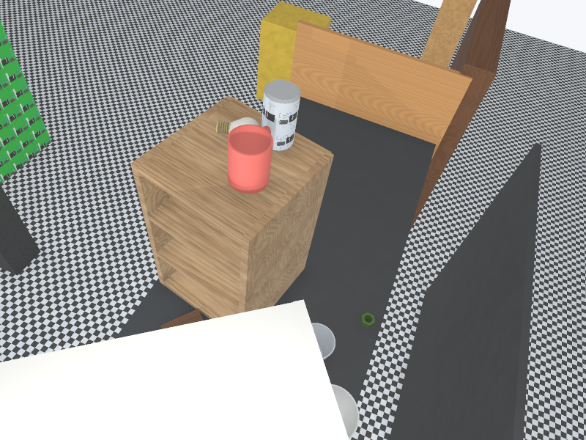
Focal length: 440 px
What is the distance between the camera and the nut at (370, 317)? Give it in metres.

1.13

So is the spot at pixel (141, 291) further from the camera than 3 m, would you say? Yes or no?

no

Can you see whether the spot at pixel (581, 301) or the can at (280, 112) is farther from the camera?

spot at pixel (581, 301)

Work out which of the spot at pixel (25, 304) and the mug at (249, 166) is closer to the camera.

mug at (249, 166)

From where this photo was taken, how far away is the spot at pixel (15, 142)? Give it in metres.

2.39

